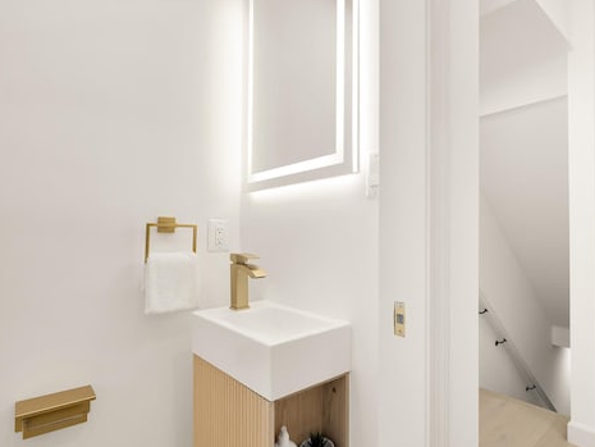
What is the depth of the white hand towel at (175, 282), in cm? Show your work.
Endpoints: (171, 251), (171, 312)
True size ≈ 22.8 cm
Size in pixels = 312 - 251 = 61 px
Focal length ≈ 360 px
Distance = focal length · true size / size in pixels = 360 · 22.8 / 61 = 134.6 cm
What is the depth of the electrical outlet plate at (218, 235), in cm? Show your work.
Endpoints: (218, 219), (218, 252)
True size ≈ 14.7 cm
Size in pixels = 252 - 219 = 33 px
Distance = focal length · true size / size in pixels = 360 · 14.7 / 33 = 160.4 cm
